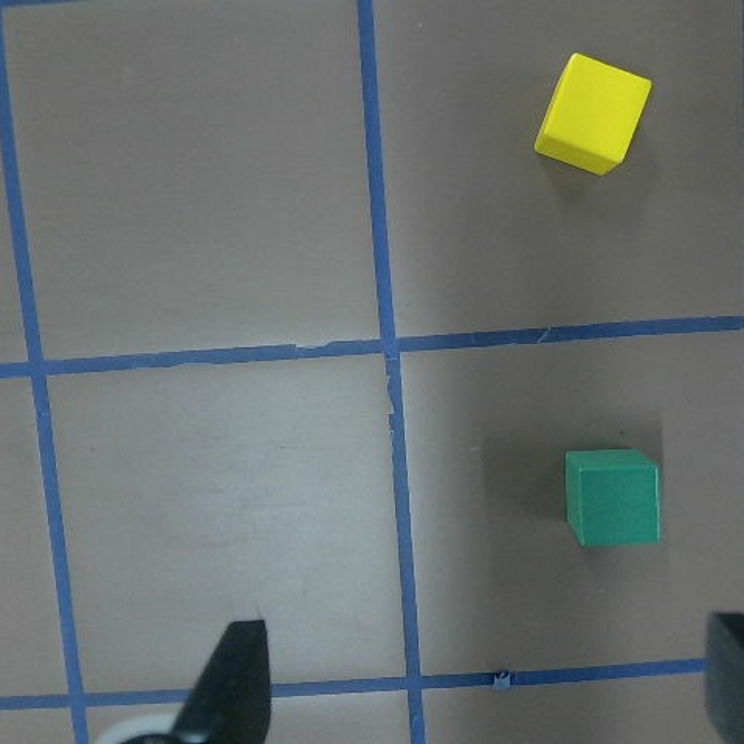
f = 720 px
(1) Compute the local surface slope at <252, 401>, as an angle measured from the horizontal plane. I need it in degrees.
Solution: 0°
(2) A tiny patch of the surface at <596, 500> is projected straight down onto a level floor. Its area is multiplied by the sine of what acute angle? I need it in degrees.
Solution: 89°
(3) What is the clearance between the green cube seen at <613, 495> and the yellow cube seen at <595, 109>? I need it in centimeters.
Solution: 17 cm
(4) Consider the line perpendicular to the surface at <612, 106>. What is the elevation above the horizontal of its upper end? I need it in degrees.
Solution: 89°
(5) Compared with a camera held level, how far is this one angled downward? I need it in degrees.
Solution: 82°
